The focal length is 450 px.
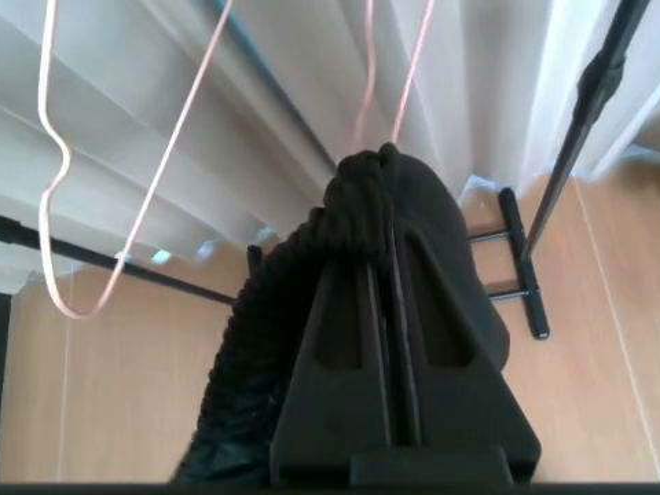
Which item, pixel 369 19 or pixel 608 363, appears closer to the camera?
pixel 369 19

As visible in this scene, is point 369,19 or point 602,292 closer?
point 369,19

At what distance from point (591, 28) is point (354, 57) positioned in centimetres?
35.1

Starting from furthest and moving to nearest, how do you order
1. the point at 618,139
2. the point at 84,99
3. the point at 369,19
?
the point at 618,139
the point at 84,99
the point at 369,19

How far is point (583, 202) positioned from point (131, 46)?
3.529 ft

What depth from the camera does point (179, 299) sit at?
56.19 inches

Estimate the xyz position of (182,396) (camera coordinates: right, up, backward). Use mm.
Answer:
(-441, -447, -1325)

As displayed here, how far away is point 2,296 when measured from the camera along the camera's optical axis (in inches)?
62.09

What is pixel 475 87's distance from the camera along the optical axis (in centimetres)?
79.3

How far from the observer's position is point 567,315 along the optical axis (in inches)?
41.77

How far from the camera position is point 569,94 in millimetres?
799

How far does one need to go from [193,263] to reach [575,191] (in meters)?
1.15

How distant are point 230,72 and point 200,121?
6.10 inches

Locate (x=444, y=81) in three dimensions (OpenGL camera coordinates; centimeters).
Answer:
(19.5, 28.1, -74.1)

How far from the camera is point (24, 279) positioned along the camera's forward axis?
5.015ft

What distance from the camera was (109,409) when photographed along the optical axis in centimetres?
138.1

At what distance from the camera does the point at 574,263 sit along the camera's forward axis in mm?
1087

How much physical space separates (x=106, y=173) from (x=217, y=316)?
0.59 meters

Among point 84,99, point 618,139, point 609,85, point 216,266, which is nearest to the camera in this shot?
point 609,85

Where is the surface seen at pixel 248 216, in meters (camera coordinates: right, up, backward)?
(-0.224, 0.085, -1.220)

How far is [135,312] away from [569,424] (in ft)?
4.26

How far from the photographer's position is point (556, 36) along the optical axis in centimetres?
58.0

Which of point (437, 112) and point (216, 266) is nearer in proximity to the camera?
point (437, 112)
